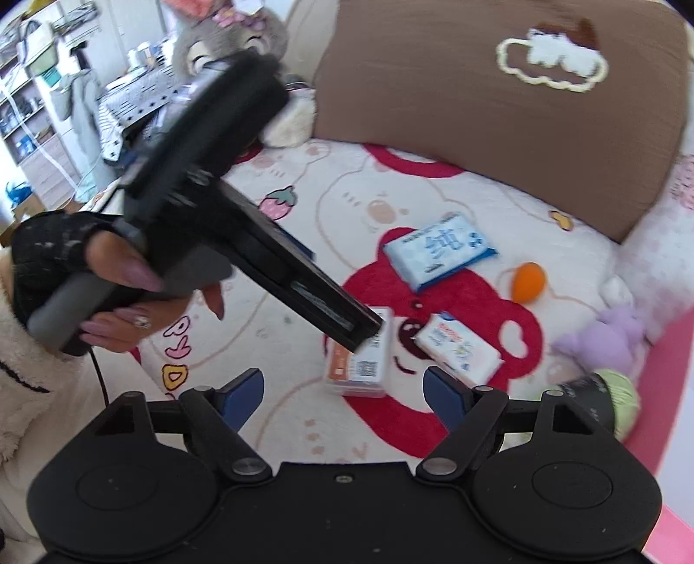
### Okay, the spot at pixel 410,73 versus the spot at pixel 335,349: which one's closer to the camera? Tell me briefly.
The closer one is the spot at pixel 335,349.

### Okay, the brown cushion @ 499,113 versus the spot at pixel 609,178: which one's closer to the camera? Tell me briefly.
The closer one is the spot at pixel 609,178.

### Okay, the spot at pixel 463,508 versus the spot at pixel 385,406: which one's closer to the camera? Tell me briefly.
The closer one is the spot at pixel 463,508.

